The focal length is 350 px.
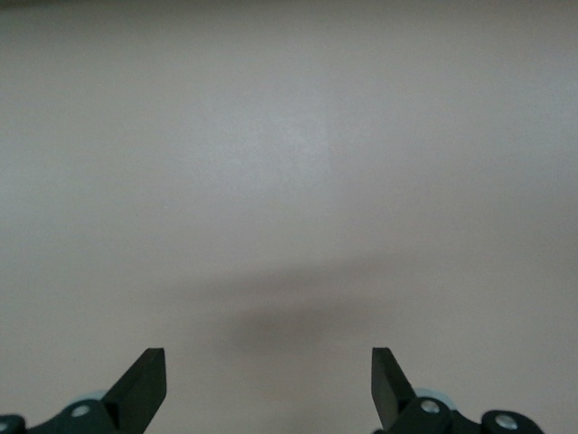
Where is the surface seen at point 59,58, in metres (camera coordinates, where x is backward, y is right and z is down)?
(-0.538, -0.361, -0.252)

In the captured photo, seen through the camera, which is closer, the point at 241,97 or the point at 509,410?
the point at 241,97

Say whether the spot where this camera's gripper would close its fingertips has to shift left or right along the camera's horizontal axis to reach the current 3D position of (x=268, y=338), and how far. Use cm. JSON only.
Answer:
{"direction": "left", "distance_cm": 2.8}

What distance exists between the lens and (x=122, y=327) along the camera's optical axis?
22.37 inches

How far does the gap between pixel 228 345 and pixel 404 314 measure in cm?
29.4

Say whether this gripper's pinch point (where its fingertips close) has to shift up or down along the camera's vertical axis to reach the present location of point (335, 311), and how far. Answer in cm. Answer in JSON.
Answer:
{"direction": "down", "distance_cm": 8.6}

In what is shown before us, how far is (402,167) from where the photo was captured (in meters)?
0.563

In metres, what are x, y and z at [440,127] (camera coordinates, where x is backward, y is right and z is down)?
(-0.561, 0.239, -0.151)

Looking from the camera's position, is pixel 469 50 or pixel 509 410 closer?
pixel 469 50

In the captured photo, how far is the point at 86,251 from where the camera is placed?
559 millimetres

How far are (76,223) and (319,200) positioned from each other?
391 mm

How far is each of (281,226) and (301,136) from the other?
0.478 ft

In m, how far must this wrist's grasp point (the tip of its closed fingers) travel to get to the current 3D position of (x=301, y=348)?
0.440

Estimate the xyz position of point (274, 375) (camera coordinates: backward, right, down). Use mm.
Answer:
(-579, -29, 257)

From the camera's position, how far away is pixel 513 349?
0.587 meters

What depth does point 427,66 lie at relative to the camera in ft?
1.816

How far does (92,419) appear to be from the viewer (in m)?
0.099

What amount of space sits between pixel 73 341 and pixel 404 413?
623 millimetres

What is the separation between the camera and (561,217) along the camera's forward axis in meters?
0.575

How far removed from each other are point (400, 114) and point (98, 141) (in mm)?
480

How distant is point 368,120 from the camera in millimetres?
557

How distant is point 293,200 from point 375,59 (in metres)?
0.258

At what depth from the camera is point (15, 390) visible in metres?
0.570

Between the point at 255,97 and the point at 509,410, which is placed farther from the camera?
the point at 509,410

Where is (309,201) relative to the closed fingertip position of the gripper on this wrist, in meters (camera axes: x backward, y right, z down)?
(-0.399, 0.038, -0.094)
